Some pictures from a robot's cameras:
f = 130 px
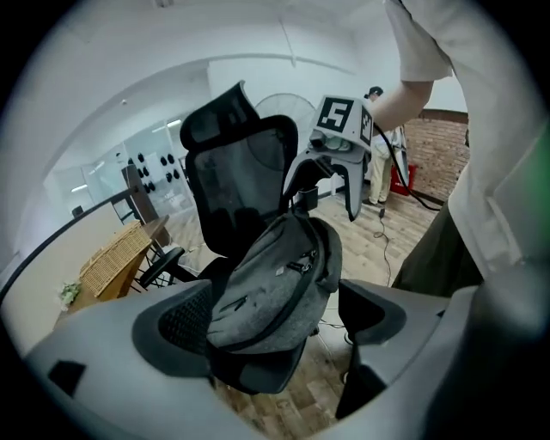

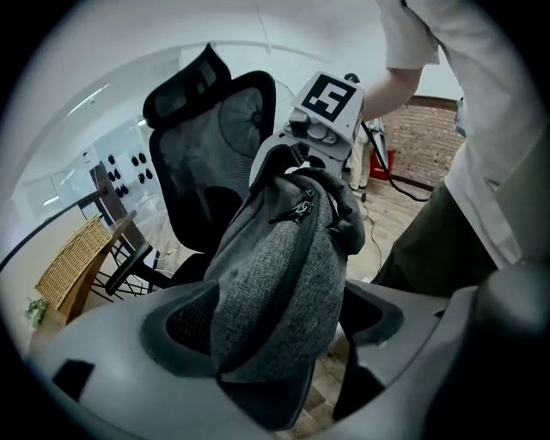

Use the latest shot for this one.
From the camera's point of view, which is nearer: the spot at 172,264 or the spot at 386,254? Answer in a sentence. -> The spot at 172,264 and the spot at 386,254 differ in depth, and the closer of them is the spot at 386,254.
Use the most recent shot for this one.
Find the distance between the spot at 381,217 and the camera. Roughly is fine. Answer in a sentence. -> By my estimate, the spot at 381,217 is 120 centimeters from the camera.
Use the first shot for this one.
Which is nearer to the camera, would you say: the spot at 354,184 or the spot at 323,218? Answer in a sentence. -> Comparing how far the spot at 354,184 and the spot at 323,218 are from the camera, the nearer is the spot at 354,184.
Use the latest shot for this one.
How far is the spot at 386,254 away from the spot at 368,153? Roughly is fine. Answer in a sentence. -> The distance of the spot at 386,254 from the spot at 368,153 is about 147 centimeters.
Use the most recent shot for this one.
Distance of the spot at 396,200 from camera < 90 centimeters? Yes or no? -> no
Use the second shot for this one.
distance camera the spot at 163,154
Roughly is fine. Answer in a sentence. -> Seen from the camera, the spot at 163,154 lies at a depth of 35 centimeters.
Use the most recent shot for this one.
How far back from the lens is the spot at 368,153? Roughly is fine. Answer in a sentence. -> The photo places the spot at 368,153 at a depth of 154 centimeters.
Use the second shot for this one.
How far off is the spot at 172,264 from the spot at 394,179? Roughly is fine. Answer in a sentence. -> The spot at 394,179 and the spot at 172,264 sit about 368 centimeters from each other.
